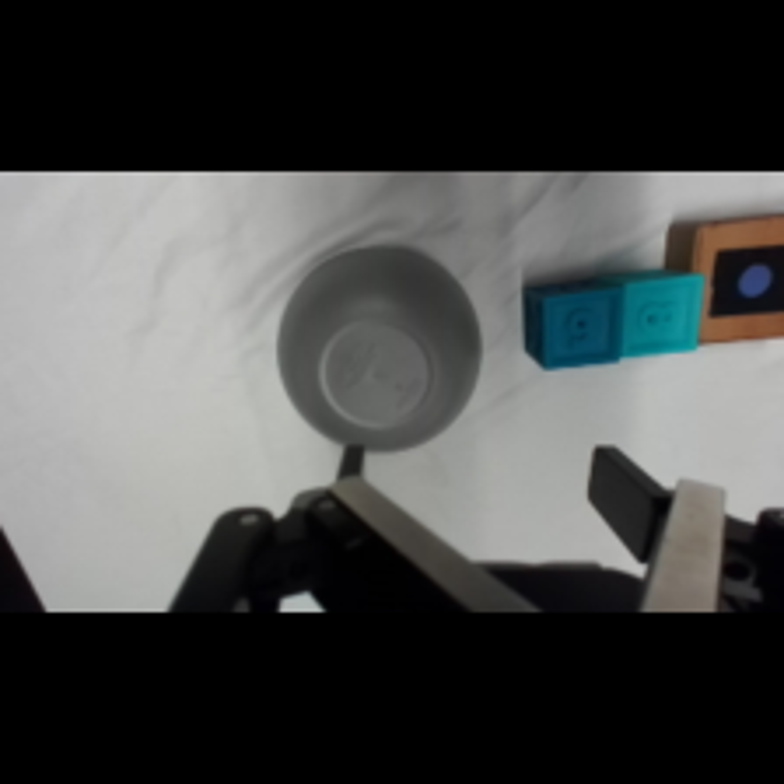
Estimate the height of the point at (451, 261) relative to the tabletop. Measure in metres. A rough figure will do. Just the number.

0.00

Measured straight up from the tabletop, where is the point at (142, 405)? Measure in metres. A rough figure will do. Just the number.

0.00

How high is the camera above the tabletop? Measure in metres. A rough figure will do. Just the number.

0.36

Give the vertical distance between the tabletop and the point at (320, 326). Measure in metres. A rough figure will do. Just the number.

0.06

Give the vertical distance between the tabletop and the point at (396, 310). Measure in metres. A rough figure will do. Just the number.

0.06

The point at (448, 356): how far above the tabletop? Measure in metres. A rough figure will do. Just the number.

0.05

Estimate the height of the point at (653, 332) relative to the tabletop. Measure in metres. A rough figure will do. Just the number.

0.05

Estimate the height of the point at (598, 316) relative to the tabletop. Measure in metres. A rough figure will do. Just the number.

0.05

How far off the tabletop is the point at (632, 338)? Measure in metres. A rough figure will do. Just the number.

0.05

